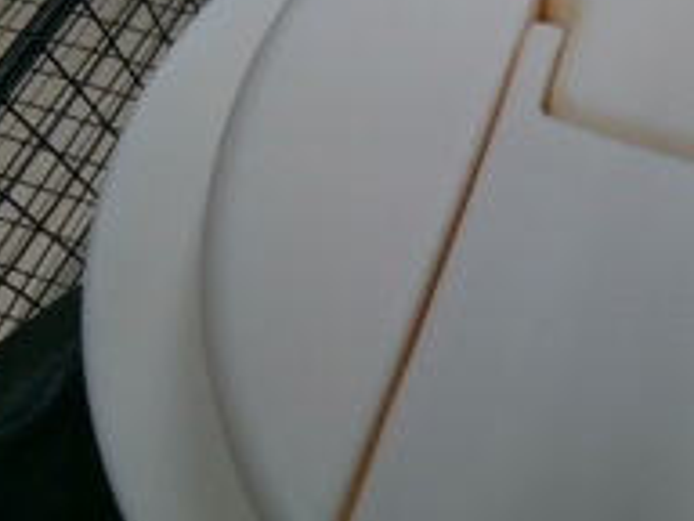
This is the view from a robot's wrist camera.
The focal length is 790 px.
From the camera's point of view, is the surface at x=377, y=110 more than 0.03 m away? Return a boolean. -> True
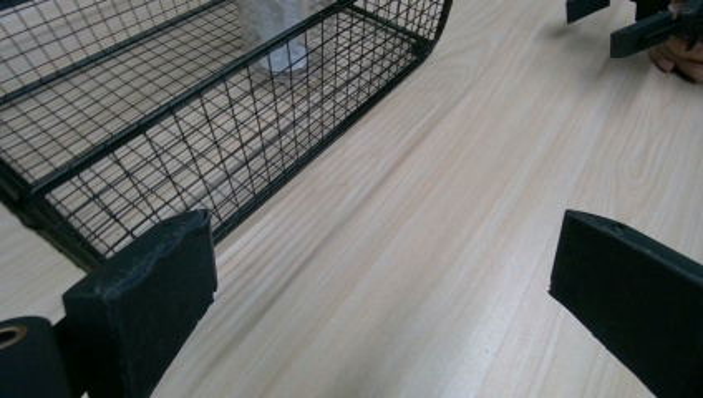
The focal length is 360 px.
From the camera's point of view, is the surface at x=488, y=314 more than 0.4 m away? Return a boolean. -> False
